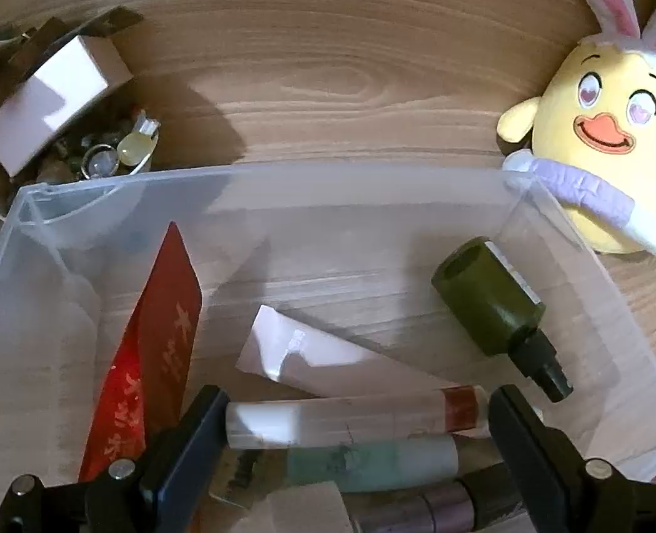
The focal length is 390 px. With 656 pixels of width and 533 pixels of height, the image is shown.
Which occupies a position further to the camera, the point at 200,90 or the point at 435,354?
the point at 200,90

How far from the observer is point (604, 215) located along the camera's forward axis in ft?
0.655

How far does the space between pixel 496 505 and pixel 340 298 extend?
13.0 centimetres

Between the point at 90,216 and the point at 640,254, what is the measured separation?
1.406ft

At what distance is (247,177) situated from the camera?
0.149 metres

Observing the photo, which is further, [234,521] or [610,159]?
[610,159]

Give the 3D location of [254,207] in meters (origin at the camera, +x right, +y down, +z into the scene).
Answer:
(-0.032, -0.026, 0.162)

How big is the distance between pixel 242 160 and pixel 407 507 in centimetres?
25.1

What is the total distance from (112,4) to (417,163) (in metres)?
0.271

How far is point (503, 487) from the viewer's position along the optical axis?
12.5 centimetres

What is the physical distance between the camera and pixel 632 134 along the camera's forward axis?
0.187 m

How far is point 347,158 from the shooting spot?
30.7cm

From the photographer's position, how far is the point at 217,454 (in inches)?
3.78

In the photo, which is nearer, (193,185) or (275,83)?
(193,185)

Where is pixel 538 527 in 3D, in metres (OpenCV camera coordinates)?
(0.047, 0.059, 0.062)

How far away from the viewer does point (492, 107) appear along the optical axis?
0.298 metres

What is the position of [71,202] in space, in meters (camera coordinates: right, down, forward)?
(-0.109, -0.028, 0.134)

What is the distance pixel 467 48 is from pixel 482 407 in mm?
263

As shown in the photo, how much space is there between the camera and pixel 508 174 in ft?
0.608

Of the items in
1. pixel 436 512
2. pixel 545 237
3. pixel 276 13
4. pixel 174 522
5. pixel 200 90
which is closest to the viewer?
pixel 174 522

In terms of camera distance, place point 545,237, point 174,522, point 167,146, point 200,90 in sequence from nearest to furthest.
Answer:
point 174,522 → point 545,237 → point 200,90 → point 167,146

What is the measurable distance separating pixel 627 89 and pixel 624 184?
7.0 centimetres

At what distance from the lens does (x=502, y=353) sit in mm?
193
